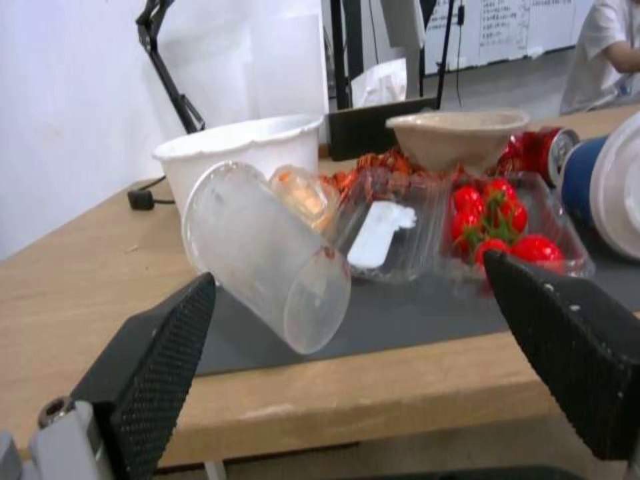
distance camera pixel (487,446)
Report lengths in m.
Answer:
1.012 m
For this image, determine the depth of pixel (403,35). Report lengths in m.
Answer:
1.334 m
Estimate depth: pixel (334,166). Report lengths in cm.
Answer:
67.1 cm
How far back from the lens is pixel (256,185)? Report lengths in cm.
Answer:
26.2 cm
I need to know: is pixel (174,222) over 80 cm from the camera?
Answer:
Nope
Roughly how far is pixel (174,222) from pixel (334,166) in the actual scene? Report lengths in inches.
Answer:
12.7 in
